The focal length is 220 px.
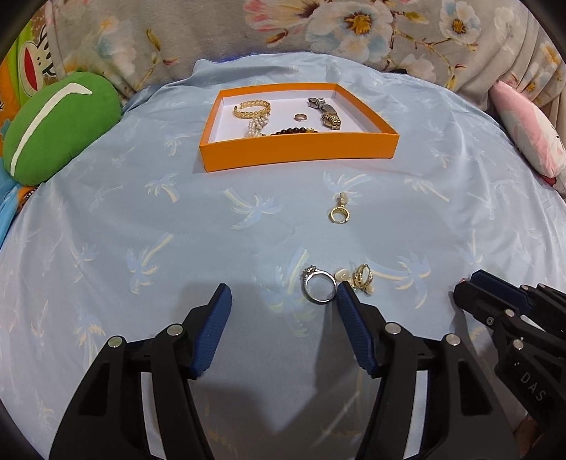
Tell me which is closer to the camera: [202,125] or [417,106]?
[202,125]

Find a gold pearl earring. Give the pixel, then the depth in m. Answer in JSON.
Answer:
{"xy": [362, 279], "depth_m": 0.130}

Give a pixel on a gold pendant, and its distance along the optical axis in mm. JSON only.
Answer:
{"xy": [340, 213], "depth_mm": 167}

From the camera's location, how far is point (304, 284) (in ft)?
0.419

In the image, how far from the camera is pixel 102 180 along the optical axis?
21.1cm

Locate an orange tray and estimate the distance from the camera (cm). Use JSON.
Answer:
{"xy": [300, 150], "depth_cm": 20.1}

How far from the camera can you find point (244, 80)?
368 mm

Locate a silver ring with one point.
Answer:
[319, 284]

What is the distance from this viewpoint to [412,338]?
6.6cm

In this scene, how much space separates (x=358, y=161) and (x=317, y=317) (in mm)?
167

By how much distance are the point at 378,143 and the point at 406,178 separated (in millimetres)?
47

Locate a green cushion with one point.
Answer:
(57, 126)

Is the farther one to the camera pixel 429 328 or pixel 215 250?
pixel 215 250

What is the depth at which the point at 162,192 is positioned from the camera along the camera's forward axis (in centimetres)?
18.9

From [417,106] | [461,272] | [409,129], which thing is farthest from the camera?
[417,106]

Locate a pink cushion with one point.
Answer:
(524, 137)

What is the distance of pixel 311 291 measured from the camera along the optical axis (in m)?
0.127

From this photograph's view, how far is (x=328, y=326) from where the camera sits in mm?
112

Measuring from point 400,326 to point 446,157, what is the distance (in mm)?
275

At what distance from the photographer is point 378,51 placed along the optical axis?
383mm

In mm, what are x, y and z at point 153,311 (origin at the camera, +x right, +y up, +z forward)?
(-83, -52, 116)

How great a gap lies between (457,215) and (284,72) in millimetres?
392

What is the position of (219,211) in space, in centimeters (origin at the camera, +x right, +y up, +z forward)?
(-5.1, 1.4, 16.9)
